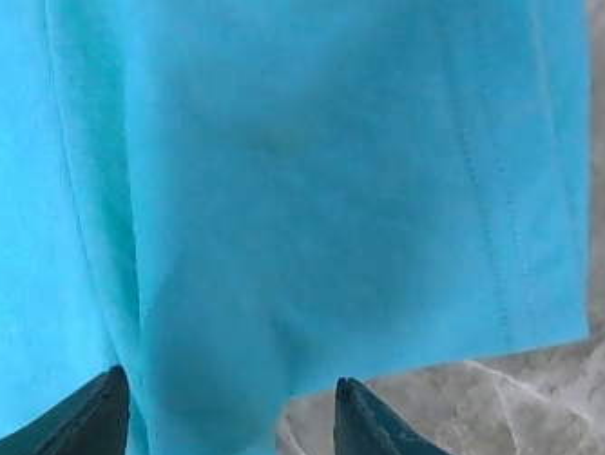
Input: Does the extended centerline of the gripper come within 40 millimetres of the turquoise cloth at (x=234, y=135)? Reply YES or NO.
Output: YES.
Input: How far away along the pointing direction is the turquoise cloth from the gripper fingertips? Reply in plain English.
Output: Estimated 48 millimetres.
